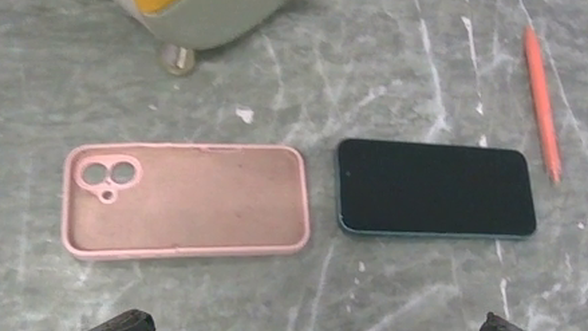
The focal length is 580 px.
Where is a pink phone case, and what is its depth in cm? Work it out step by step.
Position in the image: (162, 200)
Endpoints: (63, 201), (307, 201)
Span in pixels = 307 - 63 = 244 px
Actual span ≈ 15.5 cm
Depth = focal length × actual span / span in pixels = 580 × 15.5 / 244 = 36.8 cm
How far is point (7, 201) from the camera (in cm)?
35.9
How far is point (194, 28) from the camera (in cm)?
35.1
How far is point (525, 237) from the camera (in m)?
0.418
